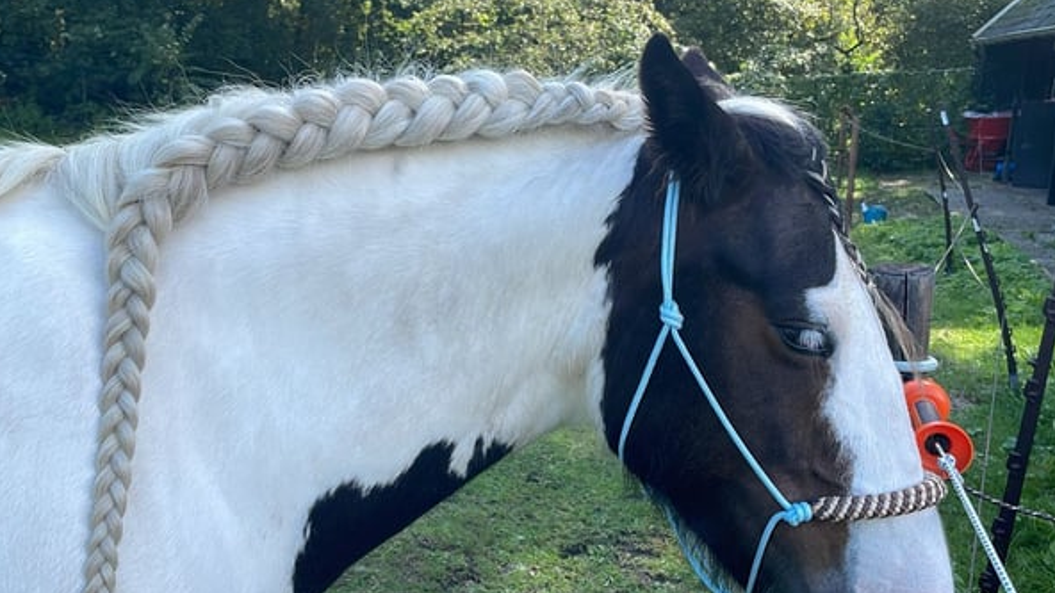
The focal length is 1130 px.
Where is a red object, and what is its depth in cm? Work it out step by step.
Location: (936, 426)
Opposite edges: (913, 380), (959, 471)
Size in the image = sqrt((959 - 913)^2 + (471 - 380)^2) = 102 px
Real size: about 11.4 cm
Distance = focal length * real size / size in the image = 1130 * 11.4 / 102 = 126.3 cm
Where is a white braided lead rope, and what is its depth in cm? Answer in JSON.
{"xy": [1004, 579], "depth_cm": 120.7}
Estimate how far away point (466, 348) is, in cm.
117.5
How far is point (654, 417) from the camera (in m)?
1.17
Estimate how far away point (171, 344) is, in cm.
108.6
